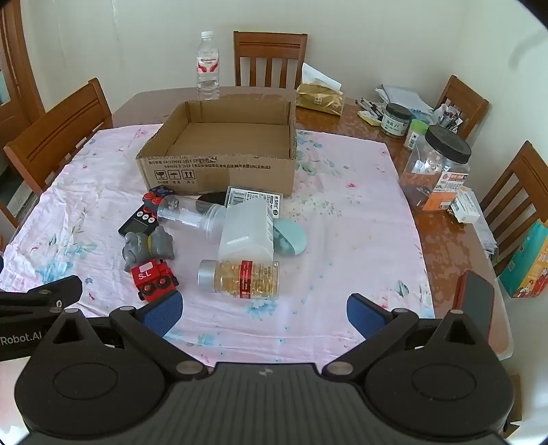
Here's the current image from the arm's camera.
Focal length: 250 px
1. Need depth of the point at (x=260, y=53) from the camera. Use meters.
1.101 m from the camera.
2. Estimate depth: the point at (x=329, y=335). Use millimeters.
275 mm from the camera.
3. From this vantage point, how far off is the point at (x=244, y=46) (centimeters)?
Depth: 106.9 cm.
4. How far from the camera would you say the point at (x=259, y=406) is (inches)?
The depth is 1.7 in.
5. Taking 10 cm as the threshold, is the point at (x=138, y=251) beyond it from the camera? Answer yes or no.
Yes.
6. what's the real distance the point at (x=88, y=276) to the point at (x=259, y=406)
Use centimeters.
36.8 cm or so.
